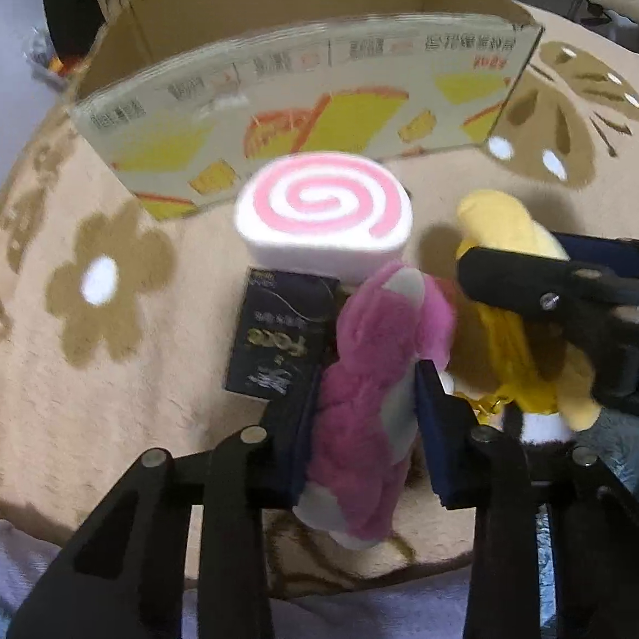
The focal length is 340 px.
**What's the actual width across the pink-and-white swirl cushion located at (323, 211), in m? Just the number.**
0.081

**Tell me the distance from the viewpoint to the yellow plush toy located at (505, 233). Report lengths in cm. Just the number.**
12.3

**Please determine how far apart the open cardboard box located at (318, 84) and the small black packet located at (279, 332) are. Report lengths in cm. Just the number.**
11.8

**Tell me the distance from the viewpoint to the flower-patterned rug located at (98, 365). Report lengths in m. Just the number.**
0.153

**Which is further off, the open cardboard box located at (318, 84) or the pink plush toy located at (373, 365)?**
open cardboard box

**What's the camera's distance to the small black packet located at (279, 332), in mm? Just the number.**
154

